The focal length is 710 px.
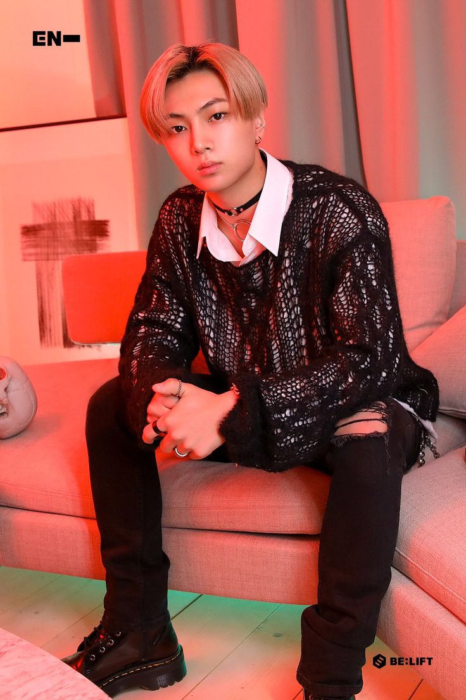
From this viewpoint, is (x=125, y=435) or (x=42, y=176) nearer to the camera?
(x=125, y=435)

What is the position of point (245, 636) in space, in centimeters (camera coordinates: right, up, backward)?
(3, -60, -148)

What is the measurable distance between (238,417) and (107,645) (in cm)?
50

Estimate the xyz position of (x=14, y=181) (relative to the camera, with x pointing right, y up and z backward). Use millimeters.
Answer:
(-892, 690, -2895)

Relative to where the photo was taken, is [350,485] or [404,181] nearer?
[350,485]

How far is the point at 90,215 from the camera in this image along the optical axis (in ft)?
9.25

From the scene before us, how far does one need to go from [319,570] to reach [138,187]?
1.85m

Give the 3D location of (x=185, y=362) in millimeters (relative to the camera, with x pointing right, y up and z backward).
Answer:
(-98, -27, -1469)

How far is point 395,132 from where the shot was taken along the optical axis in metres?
2.11

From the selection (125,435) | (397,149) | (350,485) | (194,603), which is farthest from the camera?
(397,149)

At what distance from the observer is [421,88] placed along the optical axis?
2.11 m

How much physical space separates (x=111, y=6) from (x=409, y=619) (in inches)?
97.7

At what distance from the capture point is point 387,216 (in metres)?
1.69

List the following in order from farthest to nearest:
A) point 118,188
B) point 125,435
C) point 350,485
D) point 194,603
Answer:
point 118,188 > point 194,603 > point 125,435 > point 350,485

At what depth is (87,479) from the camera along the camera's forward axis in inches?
57.6

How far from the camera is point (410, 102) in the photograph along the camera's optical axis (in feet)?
6.79

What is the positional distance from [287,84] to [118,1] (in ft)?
2.51

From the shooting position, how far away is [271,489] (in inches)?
50.0

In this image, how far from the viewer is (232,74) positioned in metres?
1.20

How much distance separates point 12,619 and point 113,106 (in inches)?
77.0

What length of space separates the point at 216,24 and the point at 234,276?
4.83 feet

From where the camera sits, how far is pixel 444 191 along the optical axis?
7.05 feet
